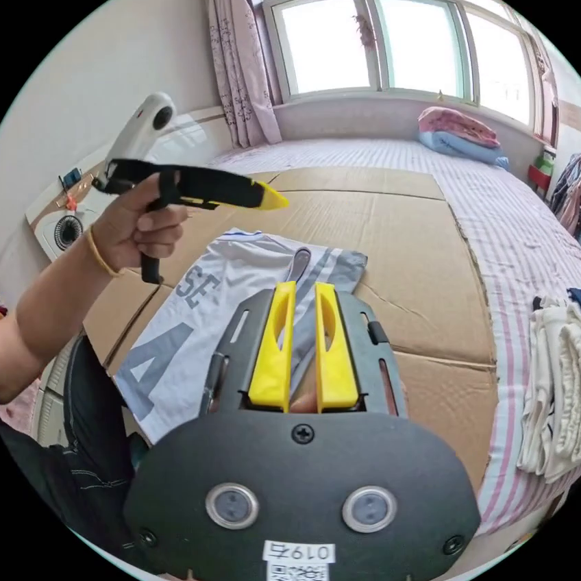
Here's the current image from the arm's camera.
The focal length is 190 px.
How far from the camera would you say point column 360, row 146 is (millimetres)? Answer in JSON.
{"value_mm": 1680}
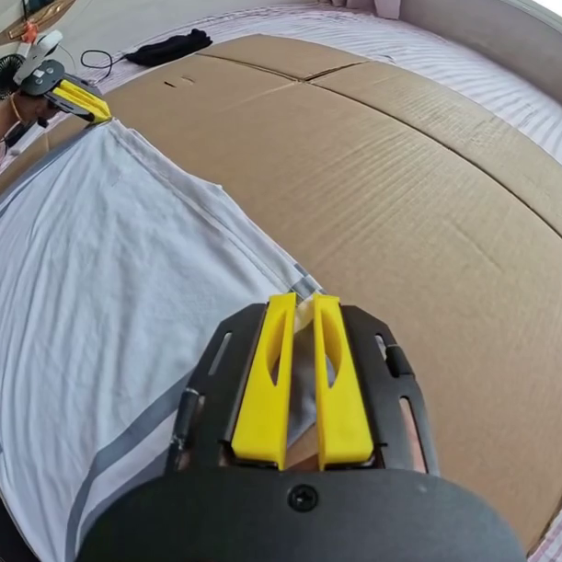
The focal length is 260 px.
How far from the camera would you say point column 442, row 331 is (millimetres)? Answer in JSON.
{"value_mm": 289}
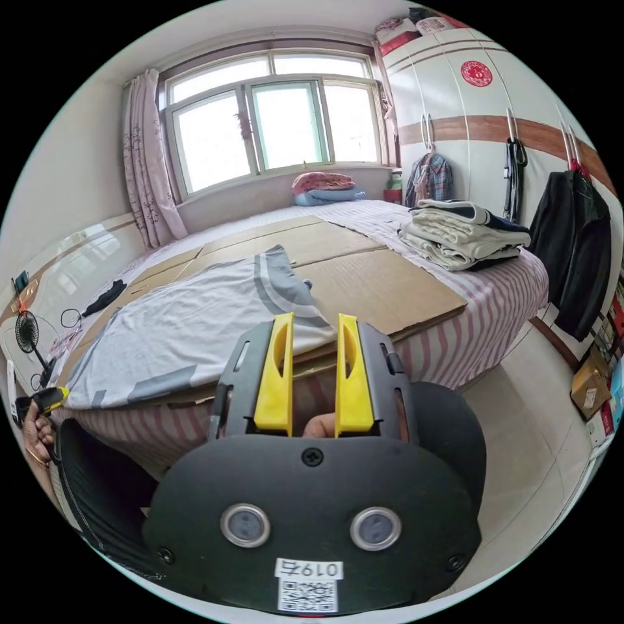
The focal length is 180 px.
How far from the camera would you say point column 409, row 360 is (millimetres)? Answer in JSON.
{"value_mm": 383}
